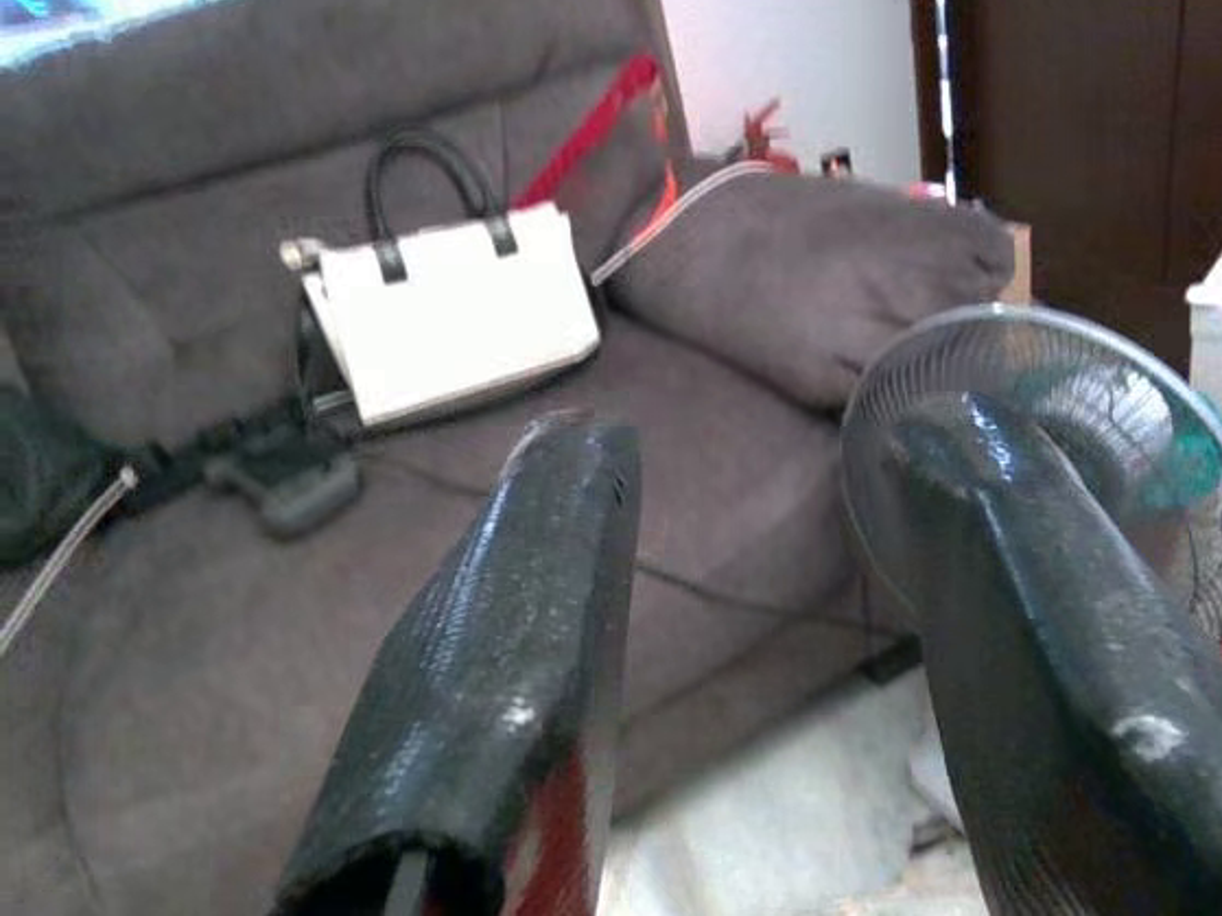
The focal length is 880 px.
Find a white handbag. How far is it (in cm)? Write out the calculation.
Location: (440, 320)
Endpoints: (321, 327), (560, 213)
Span in the image = √((560 - 321)² + (327 - 213)²) = 265 px
Real span ≈ 28.5 cm
Depth = focal length × real span / span in the image = 880 × 28.5 / 265 = 94.6 cm
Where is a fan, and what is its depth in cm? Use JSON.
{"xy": [1037, 477], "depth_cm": 7.6}
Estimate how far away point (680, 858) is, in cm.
90.2
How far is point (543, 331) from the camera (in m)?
0.98
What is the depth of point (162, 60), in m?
0.98
